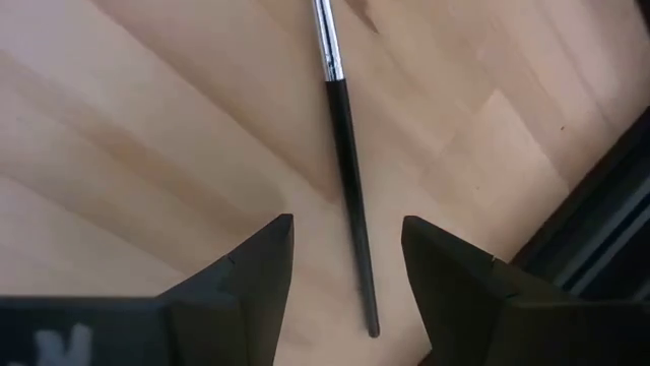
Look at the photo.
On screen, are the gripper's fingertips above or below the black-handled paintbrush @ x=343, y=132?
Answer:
below
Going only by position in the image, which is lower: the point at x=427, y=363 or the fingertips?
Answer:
the point at x=427, y=363
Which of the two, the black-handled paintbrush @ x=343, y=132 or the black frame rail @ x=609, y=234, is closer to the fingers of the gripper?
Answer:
the black-handled paintbrush
